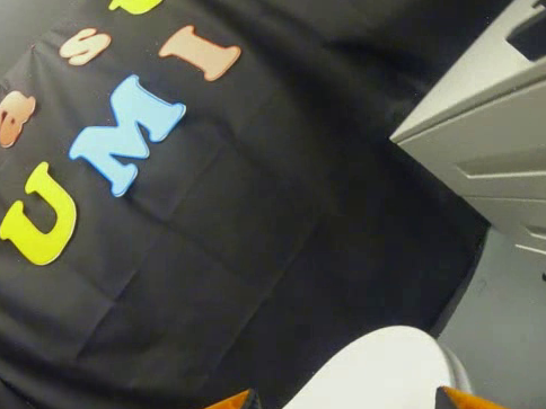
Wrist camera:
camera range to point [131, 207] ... 42.8 inches
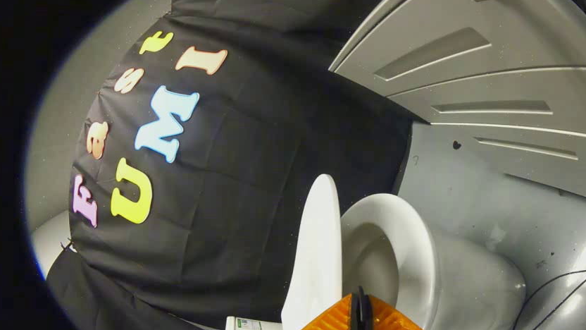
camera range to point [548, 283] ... 7.9 inches
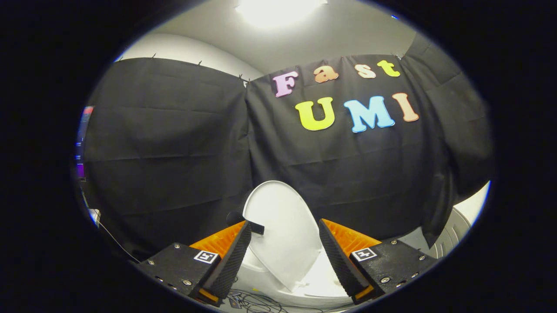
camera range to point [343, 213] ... 39.0 inches
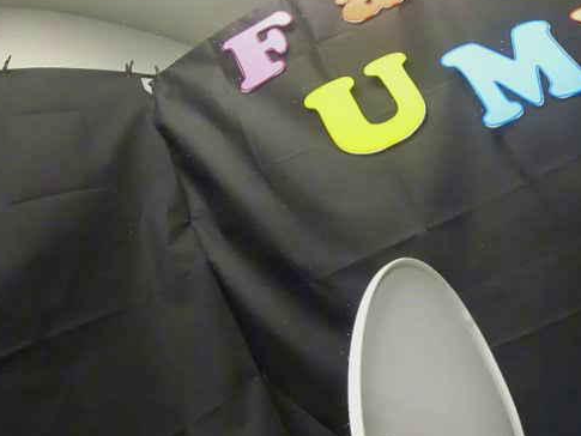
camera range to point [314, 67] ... 43.6 inches
